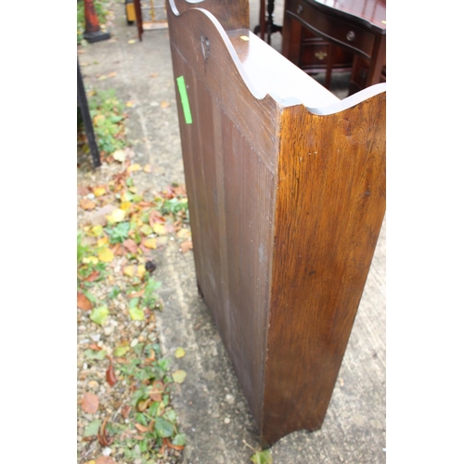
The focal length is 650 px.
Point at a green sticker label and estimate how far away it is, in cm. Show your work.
Pixel: (185, 99)
Edge pixels: (180, 76), (189, 123)
Size in the image = √((189 - 180)² + (123 - 76)²) = 48 px
Physical size ≈ 12.3 cm
Depth = focal length × physical size / size in the image = 650 × 12.3 / 48 = 166.6 cm
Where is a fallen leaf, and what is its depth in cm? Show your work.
Pixel: (104, 434)
Edge pixels: (103, 421), (105, 445)
Size in the image = √((105 - 103)² + (445 - 421)²) = 24 px
Physical size ≈ 6.9 cm
Depth = focal length × physical size / size in the image = 650 × 6.9 / 24 = 186.9 cm
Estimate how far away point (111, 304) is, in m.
2.173
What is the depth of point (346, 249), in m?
1.440
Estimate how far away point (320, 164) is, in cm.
130.0
